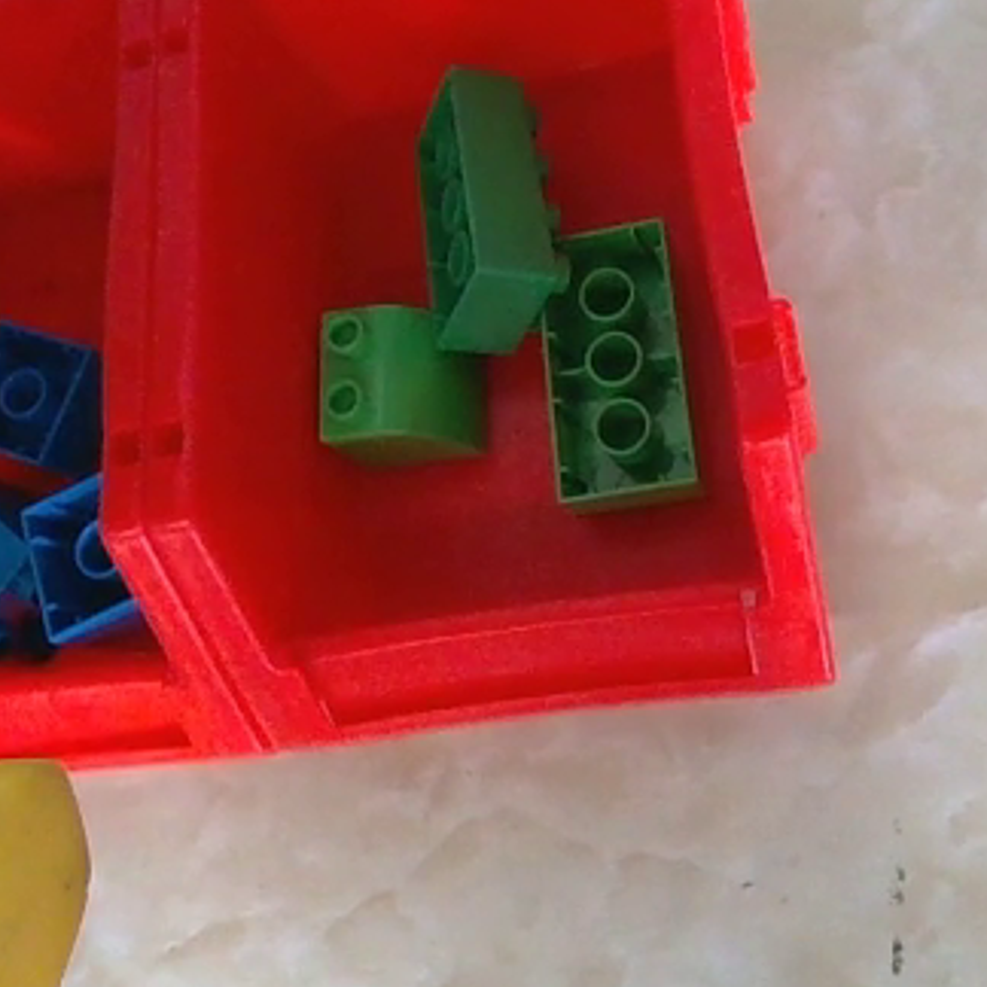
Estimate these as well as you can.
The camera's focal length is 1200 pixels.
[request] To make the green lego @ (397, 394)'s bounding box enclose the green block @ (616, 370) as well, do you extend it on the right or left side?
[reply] Right.
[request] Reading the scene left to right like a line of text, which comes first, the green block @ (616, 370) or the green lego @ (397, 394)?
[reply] The green lego.
